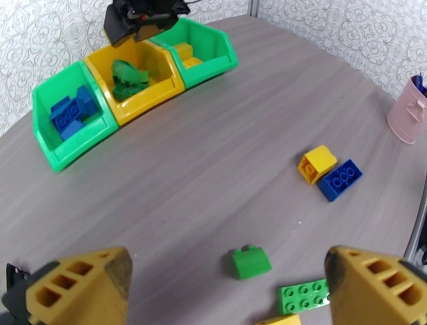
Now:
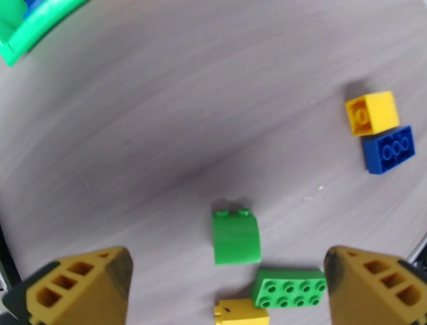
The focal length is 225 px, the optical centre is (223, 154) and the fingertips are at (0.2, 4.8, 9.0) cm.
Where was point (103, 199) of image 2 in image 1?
[150, 263]
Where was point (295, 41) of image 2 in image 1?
[255, 141]
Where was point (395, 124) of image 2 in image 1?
[334, 162]
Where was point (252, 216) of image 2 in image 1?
[259, 247]
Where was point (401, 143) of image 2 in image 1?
[346, 172]
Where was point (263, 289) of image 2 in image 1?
[285, 296]
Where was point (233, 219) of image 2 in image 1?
[247, 251]
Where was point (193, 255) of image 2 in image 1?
[225, 290]
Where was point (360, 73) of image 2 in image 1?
[304, 144]
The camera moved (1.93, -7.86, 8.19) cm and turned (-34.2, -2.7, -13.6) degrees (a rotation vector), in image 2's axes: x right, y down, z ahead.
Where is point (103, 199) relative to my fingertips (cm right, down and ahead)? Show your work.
Match in image 1: (150, 263)
Lens distortion: too large to triangulate
Depth ≈ 16.1 cm
Right of the camera ≈ -9.8 cm
Down from the camera ≈ 3.7 cm
From the fingertips = (right, down, depth) - fingertips = (-9.8, 3.7, 16.1) - (0.2, 4.8, 9.0) = (-10.0, -1.1, 7.1) cm
Would closing now pinch that exact spot? no
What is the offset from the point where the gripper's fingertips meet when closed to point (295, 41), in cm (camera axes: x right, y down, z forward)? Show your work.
Match in image 1: (255, 141)
Lens distortion: too large to triangulate
Depth ≈ 17.3 cm
Right of the camera ≈ 6.5 cm
Down from the camera ≈ -10.1 cm
From the fingertips = (right, down, depth) - fingertips = (6.5, -10.1, 17.3) - (0.2, 4.8, 9.0) = (6.3, -14.9, 8.3) cm
Would closing now pinch that exact spot? no
